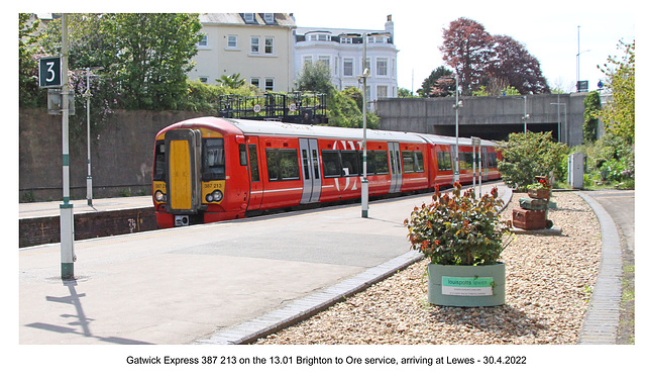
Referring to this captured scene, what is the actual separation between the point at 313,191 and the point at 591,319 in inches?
583

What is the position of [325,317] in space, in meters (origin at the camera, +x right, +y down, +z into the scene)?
(0.03, 1.38, 6.91)

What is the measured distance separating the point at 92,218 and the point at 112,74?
17213mm

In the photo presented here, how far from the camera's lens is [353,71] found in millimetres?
69312

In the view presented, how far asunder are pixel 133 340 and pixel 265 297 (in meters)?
2.08

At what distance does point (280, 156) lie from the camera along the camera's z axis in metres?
19.1

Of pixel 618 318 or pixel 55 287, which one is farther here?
pixel 55 287

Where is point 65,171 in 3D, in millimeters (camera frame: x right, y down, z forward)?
(-3460, -230, 8664)

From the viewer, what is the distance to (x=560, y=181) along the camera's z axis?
3544 cm

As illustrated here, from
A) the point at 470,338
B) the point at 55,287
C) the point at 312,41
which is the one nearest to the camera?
the point at 470,338

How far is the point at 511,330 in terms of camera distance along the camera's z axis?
638 centimetres

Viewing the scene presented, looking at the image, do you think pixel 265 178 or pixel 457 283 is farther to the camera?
pixel 265 178

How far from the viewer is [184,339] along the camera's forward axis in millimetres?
5805

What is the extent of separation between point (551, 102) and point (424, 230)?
1908 inches

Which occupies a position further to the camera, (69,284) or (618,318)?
(69,284)

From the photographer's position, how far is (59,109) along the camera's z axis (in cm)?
859

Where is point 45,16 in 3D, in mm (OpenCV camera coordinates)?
(-18264, -11311, 42562)

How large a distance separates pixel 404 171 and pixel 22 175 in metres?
17.4

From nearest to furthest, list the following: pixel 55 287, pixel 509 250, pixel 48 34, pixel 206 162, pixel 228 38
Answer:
1. pixel 55 287
2. pixel 509 250
3. pixel 206 162
4. pixel 48 34
5. pixel 228 38

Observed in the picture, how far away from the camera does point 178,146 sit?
54.9 feet

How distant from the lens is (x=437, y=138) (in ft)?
113

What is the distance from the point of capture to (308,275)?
896 centimetres

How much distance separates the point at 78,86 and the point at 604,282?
29.5 m
